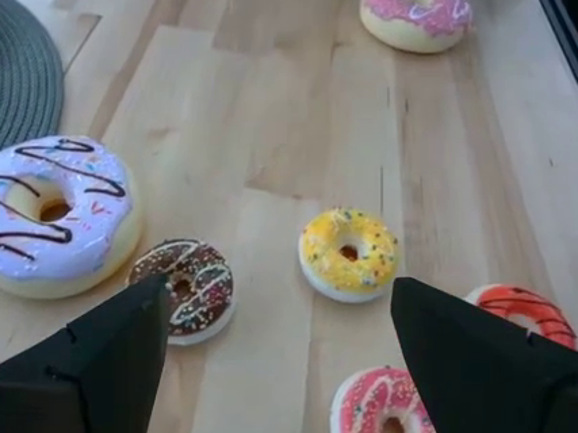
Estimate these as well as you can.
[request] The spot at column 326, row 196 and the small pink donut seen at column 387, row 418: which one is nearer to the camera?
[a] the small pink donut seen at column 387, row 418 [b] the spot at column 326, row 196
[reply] a
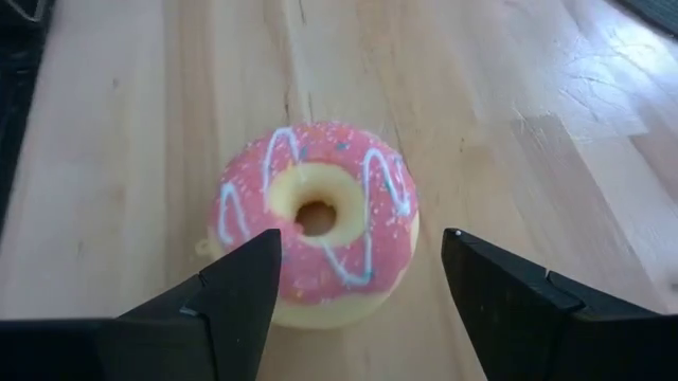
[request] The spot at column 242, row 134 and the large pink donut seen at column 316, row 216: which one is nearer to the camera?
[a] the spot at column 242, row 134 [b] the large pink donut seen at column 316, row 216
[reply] b
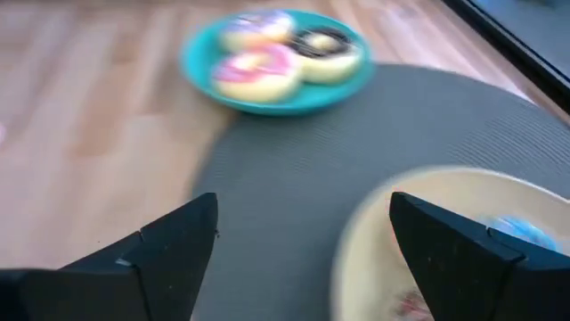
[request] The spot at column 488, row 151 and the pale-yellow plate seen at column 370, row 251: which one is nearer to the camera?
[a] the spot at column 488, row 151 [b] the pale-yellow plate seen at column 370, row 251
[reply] b
